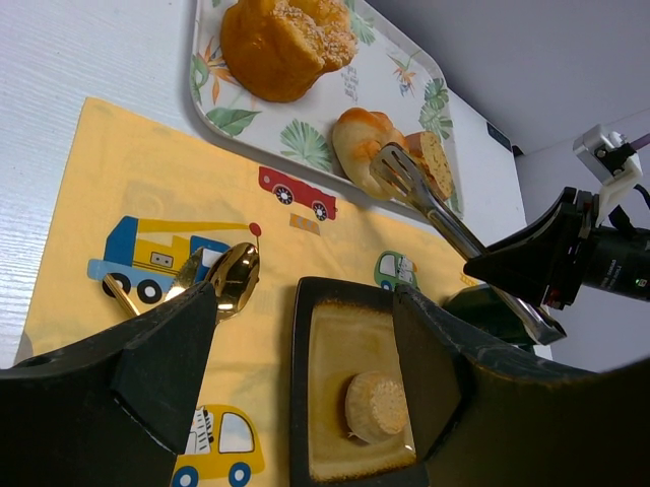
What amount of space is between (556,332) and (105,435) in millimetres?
441

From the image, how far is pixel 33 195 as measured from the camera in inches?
10.24

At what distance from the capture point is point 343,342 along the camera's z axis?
0.399 metres

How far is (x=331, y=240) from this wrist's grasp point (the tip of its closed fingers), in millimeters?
283

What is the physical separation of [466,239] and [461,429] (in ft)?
1.185

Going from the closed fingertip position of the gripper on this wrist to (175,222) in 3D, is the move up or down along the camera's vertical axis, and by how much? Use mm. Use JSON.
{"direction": "up", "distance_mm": 37}

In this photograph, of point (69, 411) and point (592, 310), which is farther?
point (592, 310)

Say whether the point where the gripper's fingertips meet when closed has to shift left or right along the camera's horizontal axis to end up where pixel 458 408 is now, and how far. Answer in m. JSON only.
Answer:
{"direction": "right", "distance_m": 0.034}

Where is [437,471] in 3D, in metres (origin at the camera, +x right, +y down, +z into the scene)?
(0.029, 0.054, 0.094)

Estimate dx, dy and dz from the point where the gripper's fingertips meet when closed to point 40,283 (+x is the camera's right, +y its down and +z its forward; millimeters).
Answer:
(-171, 6, 101)

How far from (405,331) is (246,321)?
0.232 metres

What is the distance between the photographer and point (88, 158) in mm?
288

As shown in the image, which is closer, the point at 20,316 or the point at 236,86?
the point at 20,316

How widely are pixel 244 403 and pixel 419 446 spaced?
0.238 meters

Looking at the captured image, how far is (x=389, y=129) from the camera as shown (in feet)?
1.470

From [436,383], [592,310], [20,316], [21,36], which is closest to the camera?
[436,383]

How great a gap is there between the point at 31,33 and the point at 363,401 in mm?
388

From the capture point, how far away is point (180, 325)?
111 millimetres

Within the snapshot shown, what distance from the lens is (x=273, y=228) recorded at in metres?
0.382

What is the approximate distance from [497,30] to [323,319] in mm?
575

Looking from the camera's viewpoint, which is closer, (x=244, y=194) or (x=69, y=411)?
(x=69, y=411)

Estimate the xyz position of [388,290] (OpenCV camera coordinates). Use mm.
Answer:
(77, 47, 434)

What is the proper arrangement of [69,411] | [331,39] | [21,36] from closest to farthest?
[69,411] < [21,36] < [331,39]

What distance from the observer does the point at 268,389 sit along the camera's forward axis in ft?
1.105

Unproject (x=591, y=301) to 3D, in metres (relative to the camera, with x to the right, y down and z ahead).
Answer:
(0.537, 0.107, 0.772)

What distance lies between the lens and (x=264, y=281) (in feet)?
1.185

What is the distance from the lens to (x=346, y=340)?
1.318 ft
